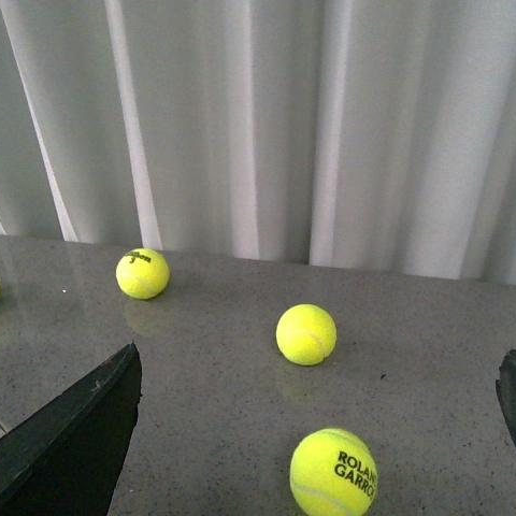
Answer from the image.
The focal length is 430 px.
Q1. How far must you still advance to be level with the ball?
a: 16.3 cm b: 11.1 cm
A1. b

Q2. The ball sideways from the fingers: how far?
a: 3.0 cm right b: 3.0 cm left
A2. a

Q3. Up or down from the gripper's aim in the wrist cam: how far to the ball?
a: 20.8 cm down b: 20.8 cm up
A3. a

